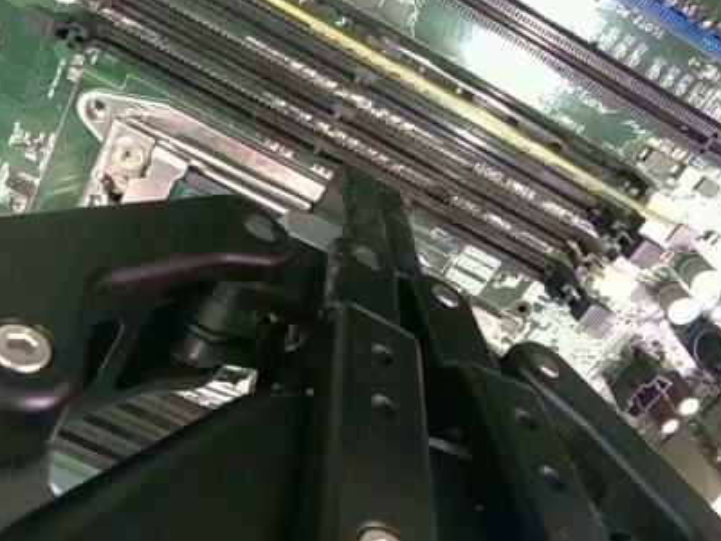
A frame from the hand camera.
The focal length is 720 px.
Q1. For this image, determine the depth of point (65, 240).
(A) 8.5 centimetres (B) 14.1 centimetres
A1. A

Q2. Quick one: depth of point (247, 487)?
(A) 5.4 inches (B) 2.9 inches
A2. B

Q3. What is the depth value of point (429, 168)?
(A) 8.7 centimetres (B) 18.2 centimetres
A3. B

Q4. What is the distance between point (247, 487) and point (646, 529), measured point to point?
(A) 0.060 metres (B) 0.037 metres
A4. A

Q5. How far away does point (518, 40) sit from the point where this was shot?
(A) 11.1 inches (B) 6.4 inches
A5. B

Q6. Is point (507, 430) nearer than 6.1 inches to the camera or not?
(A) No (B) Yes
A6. B

